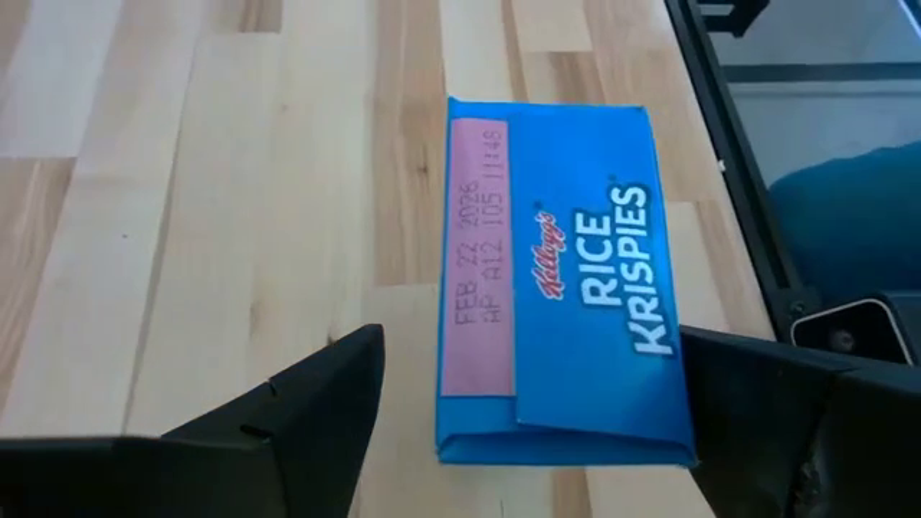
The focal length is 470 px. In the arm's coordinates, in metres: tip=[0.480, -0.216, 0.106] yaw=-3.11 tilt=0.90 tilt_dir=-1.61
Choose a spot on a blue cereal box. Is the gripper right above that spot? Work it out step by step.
Blue cereal box: at (561, 389)
Where the gripper would land: (508, 344)
Error right in the image ≈ 0.004 m
Error up in the image ≈ -0.018 m
Image right, in the arm's axes = (cos(yaw), sin(yaw)) = (cos(-3.11), sin(-3.11)) = (-1.000, -0.032)
Image up, in the arm's axes = (-sin(yaw), cos(yaw)) = (0.032, -1.000)
Move = error right × image right + error up × image up = 0.004 × (-1.000, -0.032) + (-0.018) × (0.032, -1.000) = (-0.005, 0.018) m
New position = tip + move = (0.480, -0.216) + (-0.005, 0.018) = (0.475, -0.198) m
Length of the move = √((-0.005)² + 0.018²) = 0.019 m
Lined up (within 0.02 m)? 0.019 < 0.02, so yes
